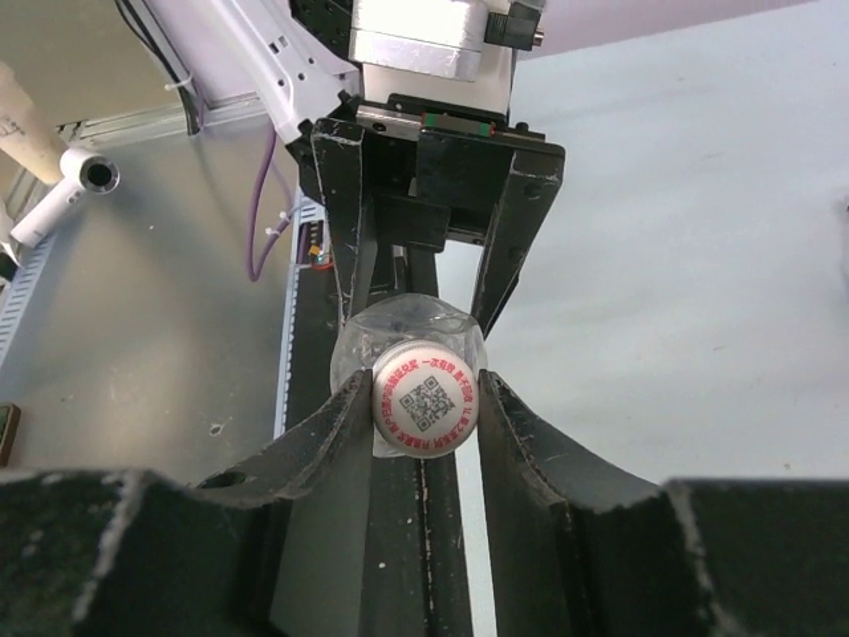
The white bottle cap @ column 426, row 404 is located 2 cm from the end effector's fingertips.
